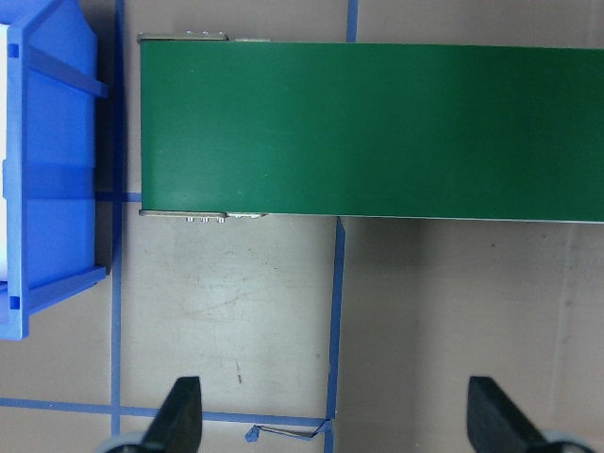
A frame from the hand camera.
For a straight-on approach to the blue plastic bin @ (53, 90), shift the end effector 9.0 in to the left and 5.9 in up.
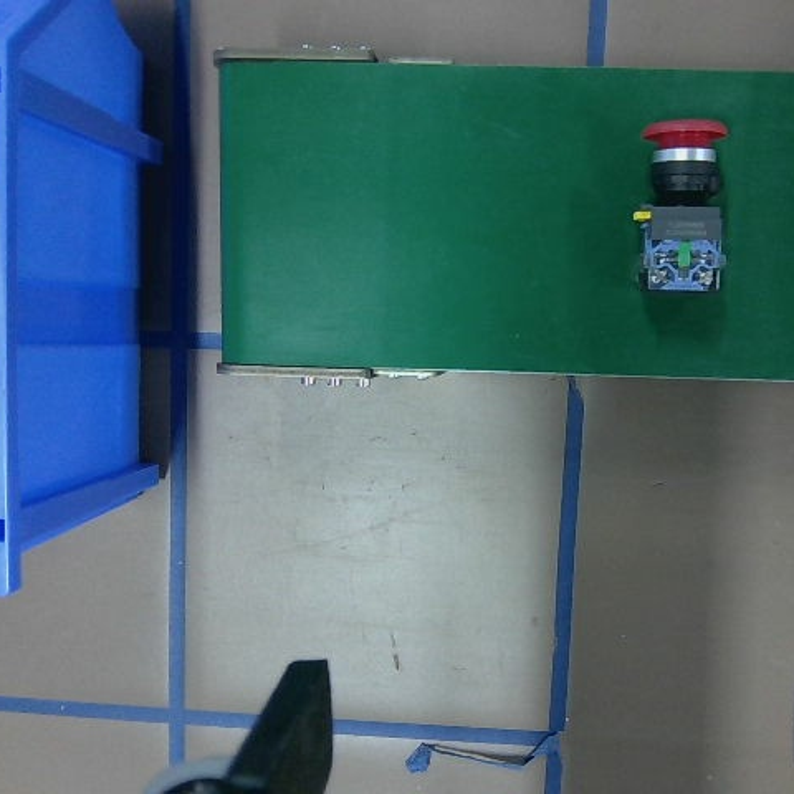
For a straight-on approach to the blue plastic bin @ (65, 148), shift the end effector 9.0 in to the left and 6.1 in up.
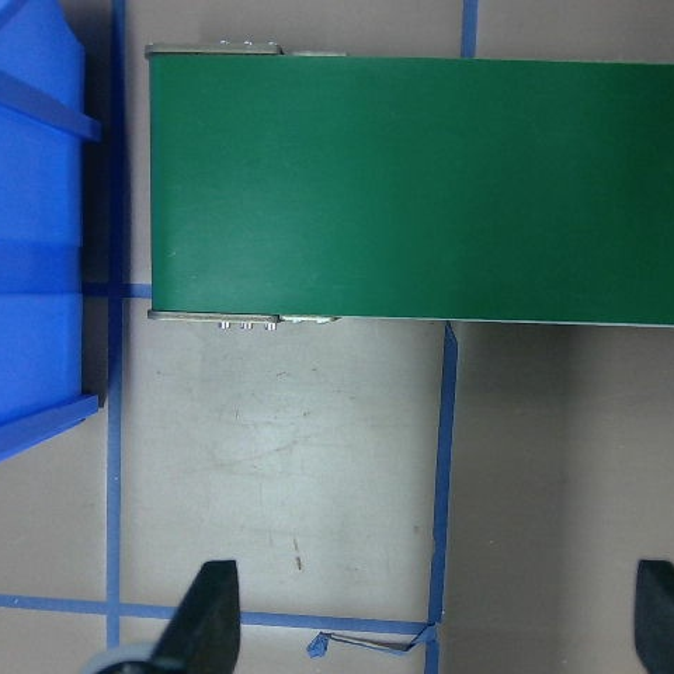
For a straight-on approach to the blue plastic bin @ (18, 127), shift the end effector 8.9 in to the left and 6.0 in up.
